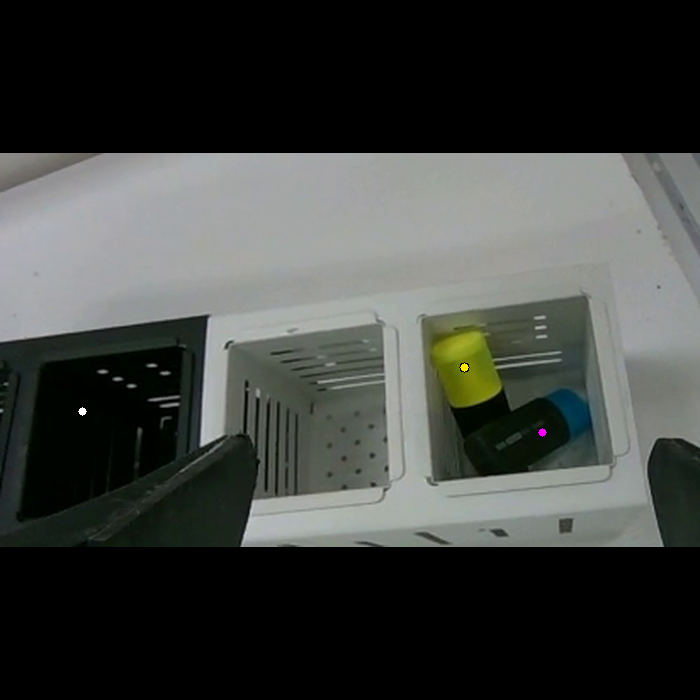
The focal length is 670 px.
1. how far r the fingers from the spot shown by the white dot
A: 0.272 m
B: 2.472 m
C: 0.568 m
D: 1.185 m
A
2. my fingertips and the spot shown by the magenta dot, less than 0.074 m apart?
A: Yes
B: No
B
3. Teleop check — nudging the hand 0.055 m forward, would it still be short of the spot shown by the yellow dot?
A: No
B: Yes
B
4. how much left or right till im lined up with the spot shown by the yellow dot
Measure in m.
0.007 m right
